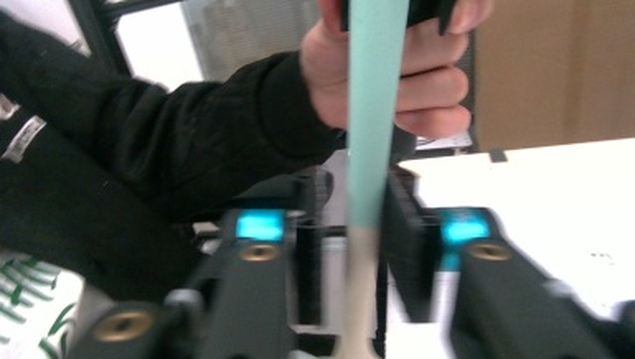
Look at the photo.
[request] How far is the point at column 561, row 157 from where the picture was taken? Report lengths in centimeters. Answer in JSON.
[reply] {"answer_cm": 45.9}
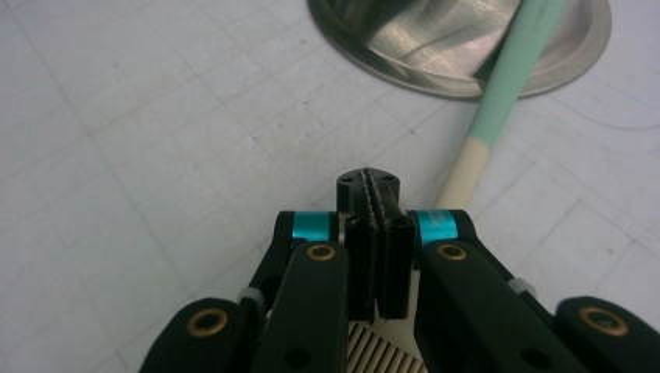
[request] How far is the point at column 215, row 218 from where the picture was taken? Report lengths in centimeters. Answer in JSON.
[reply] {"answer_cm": 11.3}
